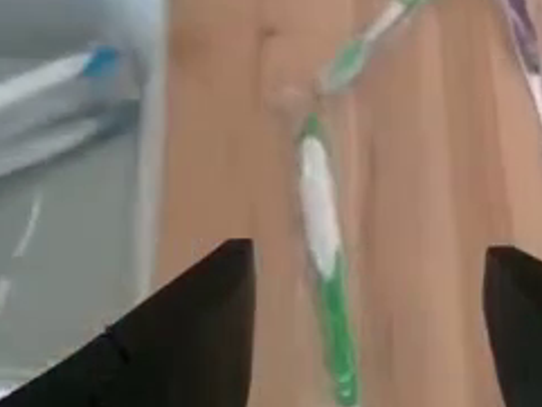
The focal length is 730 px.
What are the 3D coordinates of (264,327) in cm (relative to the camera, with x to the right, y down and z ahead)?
(-0.2, 4.8, 29.0)

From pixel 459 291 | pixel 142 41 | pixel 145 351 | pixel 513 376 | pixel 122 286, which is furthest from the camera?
pixel 459 291

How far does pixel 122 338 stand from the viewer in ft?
0.25

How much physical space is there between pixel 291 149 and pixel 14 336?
0.13 meters

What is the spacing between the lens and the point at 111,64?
269mm

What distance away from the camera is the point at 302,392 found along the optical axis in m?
0.29

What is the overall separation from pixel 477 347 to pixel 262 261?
0.10 meters

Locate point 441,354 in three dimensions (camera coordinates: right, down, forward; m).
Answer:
(0.070, 0.061, 0.300)

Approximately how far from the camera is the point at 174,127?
307 mm

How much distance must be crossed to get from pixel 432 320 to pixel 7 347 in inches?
6.48

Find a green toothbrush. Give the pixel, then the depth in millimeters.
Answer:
(329, 282), 299 millimeters

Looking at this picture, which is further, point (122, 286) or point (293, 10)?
point (293, 10)

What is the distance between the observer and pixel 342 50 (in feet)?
1.09

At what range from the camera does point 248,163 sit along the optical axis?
0.31m

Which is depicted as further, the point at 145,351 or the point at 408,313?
the point at 408,313

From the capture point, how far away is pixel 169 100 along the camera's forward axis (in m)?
0.31

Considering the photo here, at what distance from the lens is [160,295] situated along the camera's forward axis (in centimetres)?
8.8

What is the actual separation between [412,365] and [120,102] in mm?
156
